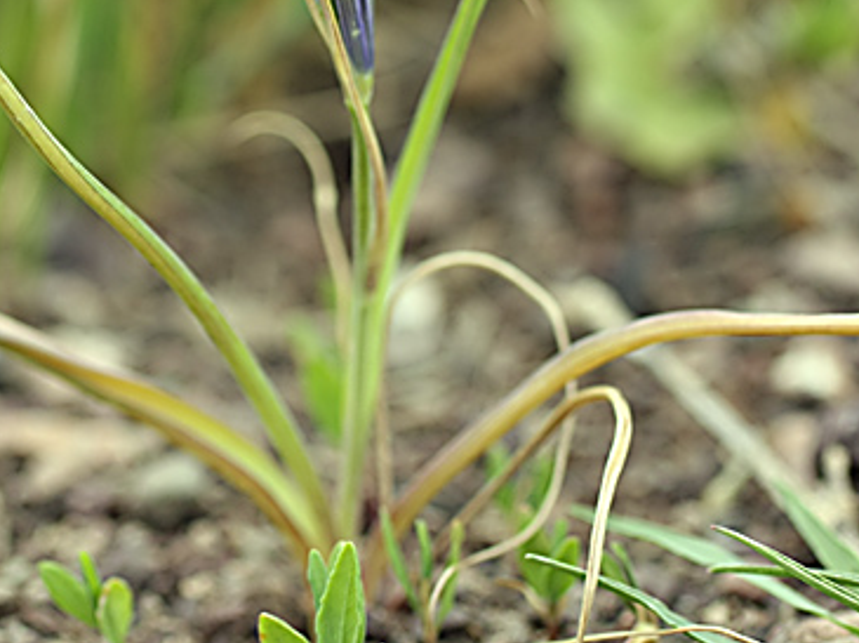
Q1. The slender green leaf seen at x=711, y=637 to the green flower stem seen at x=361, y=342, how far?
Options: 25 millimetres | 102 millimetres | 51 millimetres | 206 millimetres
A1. 51 millimetres

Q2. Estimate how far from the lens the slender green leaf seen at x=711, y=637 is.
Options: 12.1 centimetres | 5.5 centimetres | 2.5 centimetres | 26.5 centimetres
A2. 26.5 centimetres

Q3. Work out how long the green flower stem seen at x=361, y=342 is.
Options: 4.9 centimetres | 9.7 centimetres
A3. 4.9 centimetres

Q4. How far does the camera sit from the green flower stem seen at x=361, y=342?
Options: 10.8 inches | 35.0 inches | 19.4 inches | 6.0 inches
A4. 10.8 inches

